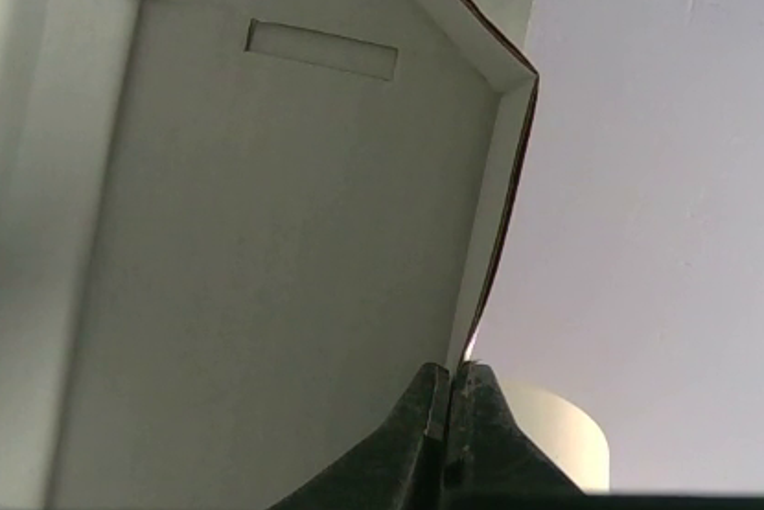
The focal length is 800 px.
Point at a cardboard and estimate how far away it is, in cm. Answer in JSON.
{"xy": [254, 214], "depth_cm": 15.7}
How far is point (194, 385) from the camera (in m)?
0.16
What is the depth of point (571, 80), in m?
0.63
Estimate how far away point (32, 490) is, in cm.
15.8
